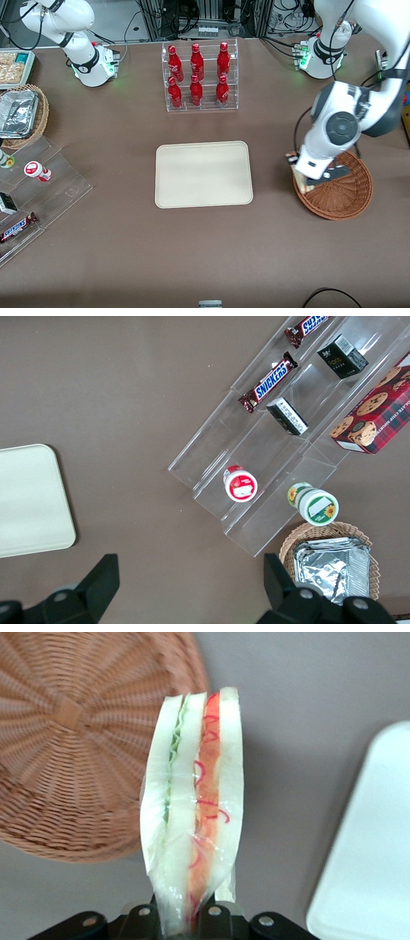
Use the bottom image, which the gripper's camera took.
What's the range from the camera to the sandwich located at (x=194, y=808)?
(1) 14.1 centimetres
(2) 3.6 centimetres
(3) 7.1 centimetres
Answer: 1
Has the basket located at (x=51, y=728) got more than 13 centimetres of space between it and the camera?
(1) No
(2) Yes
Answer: 2
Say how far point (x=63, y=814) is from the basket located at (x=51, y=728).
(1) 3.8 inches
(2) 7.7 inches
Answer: 1
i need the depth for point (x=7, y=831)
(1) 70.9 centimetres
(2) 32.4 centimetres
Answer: 2
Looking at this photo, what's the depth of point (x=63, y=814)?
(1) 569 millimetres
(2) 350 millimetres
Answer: 2
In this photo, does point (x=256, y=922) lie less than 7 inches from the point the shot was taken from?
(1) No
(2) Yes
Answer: 2
